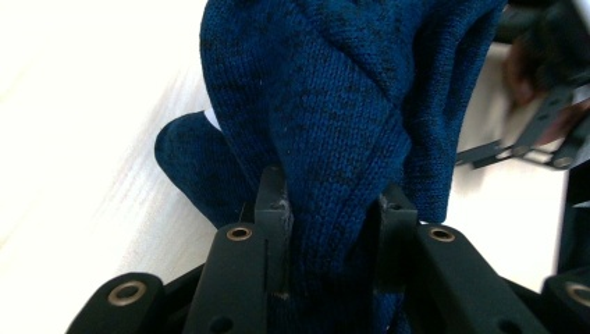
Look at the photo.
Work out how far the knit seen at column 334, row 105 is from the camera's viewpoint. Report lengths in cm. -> 8.2 centimeters
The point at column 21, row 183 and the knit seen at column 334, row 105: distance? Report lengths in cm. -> 20.3 centimeters
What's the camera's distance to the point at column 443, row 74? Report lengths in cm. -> 9.9 centimeters
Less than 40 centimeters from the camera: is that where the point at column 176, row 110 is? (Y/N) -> Y
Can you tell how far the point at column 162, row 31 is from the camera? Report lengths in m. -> 0.219 meters
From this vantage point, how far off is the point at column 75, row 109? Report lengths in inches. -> 7.7 inches
